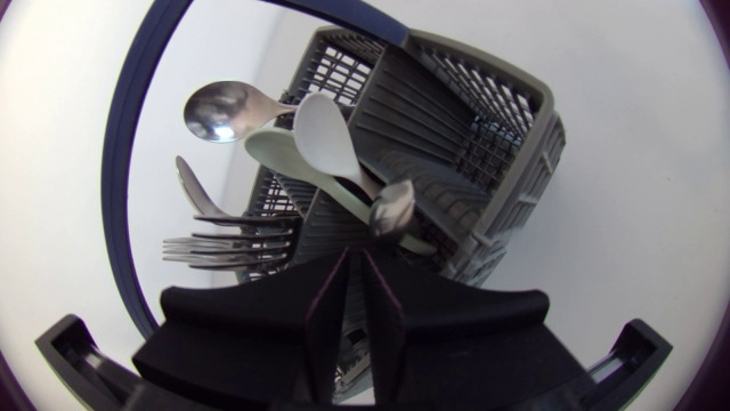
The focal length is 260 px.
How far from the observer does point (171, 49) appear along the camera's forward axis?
40.7cm

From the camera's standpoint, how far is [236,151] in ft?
1.94

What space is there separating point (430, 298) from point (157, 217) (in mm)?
744

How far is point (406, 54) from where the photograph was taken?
0.363 ft

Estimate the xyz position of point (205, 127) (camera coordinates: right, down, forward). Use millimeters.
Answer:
(-99, -39, 149)

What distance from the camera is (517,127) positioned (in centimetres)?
12.9

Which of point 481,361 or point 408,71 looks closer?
point 481,361

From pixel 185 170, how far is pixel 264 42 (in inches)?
20.20

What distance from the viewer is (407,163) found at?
12.7 cm

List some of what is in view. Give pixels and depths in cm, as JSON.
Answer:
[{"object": "basket", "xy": [491, 136], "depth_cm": 16.8}, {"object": "cutlery", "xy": [323, 135], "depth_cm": 10.8}]

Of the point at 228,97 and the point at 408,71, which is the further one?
the point at 228,97

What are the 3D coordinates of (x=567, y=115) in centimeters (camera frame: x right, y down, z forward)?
(15.0, -5.0, 13.1)

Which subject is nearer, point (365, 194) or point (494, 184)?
point (365, 194)

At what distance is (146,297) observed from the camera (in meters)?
0.60

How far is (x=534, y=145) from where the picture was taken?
0.06 m

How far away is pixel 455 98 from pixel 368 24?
0.285 ft

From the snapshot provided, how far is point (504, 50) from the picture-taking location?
0.17 m

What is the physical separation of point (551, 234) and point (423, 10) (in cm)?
24.7
